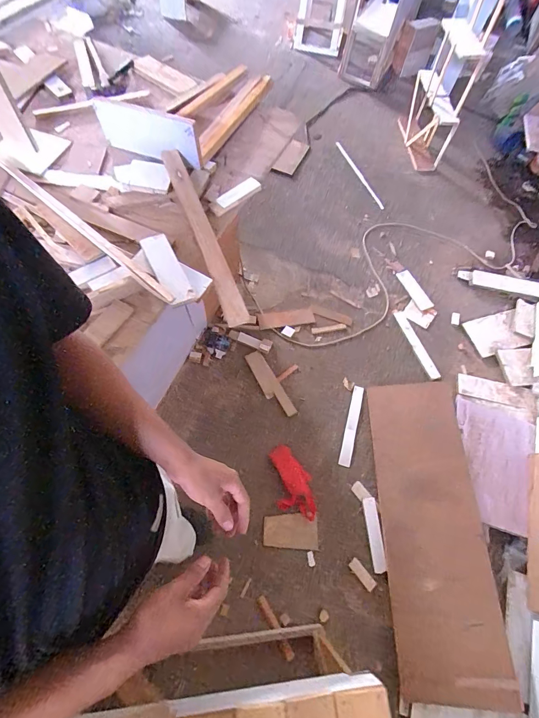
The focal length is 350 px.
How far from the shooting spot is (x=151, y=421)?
494 millimetres

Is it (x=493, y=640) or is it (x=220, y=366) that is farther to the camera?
(x=220, y=366)

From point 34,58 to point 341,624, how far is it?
209.3 cm

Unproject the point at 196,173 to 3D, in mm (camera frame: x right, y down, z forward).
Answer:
(-199, -507, 969)

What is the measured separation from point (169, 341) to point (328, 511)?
3.034 feet

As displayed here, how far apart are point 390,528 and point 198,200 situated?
4.122 feet

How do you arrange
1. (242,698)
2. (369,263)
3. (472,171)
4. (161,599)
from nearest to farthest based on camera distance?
(161,599), (242,698), (369,263), (472,171)

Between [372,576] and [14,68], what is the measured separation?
2.047 m

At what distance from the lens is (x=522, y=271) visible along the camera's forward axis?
1.921 m

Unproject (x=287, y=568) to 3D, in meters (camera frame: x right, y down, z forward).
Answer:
(0.063, 0.736, 1.247)

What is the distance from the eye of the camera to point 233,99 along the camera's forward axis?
1085 millimetres

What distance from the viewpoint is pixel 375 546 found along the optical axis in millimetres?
1269

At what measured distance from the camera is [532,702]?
1.093 m

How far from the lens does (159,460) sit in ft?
1.656

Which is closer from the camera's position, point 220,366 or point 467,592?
point 467,592

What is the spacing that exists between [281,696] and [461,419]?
3.722 feet

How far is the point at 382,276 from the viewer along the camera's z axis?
1.851 metres

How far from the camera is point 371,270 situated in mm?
1910

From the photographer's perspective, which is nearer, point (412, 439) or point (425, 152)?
point (412, 439)

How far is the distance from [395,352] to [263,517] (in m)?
0.918

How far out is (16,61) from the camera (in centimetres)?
114.7

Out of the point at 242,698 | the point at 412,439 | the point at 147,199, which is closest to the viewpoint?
the point at 242,698

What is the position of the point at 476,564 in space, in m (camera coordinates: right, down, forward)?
(0.677, 0.673, 1.160)
